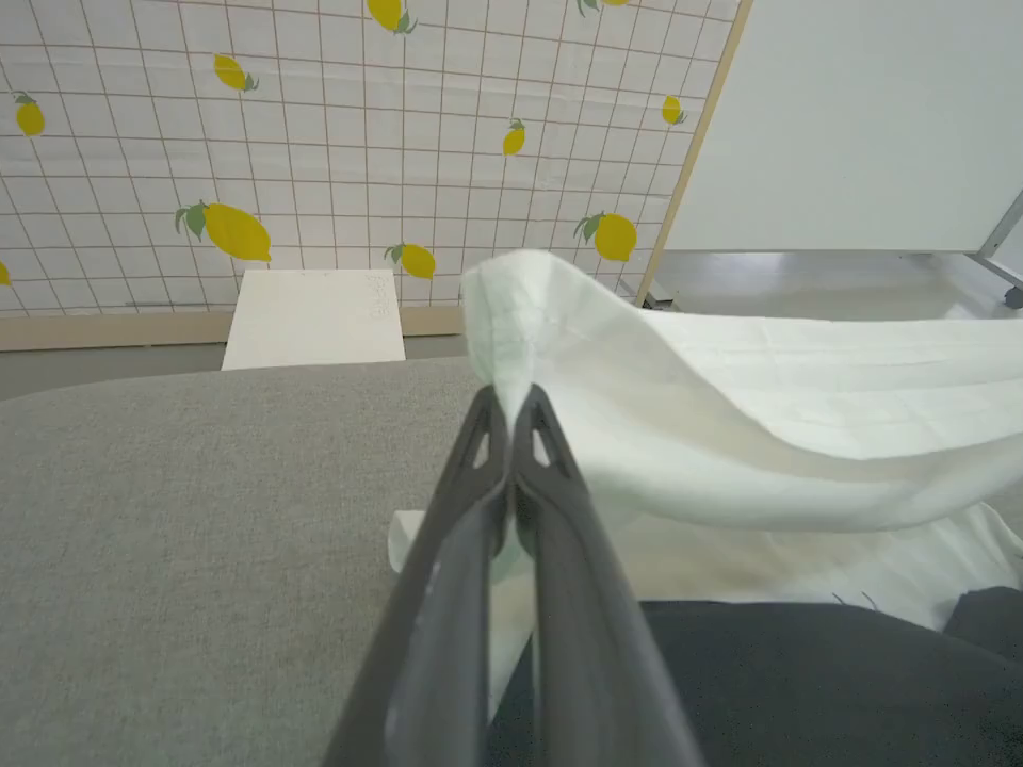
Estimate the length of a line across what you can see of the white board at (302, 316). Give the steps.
Real span ≈ 21.9 cm
Edge pixels: (233, 320), (399, 311)
Apparent span = √((399 - 233)² + (320 - 311)²) = 166 px
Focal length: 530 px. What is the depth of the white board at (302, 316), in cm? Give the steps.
Distance = focal length · real span / apparent span = 530 · 21.9 / 166 = 69.9 cm
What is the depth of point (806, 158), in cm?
106.8
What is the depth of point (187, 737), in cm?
18.5
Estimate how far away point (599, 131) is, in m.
0.746
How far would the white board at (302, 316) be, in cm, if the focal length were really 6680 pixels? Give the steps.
Distance = focal length · real span / apparent span = 6680 · 21.9 / 166 = 881.3 cm
